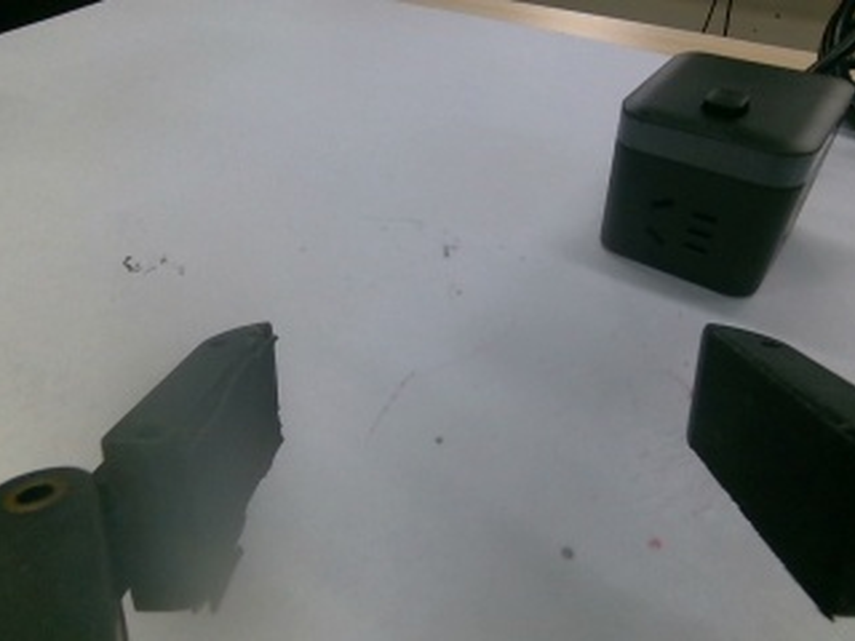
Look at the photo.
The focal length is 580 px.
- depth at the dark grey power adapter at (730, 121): 18 cm
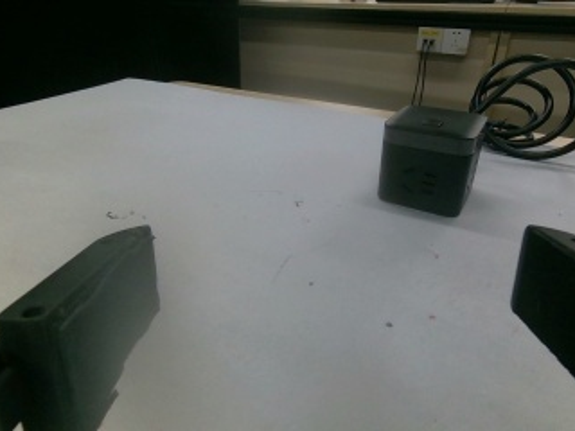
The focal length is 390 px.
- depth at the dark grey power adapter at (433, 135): 24 cm
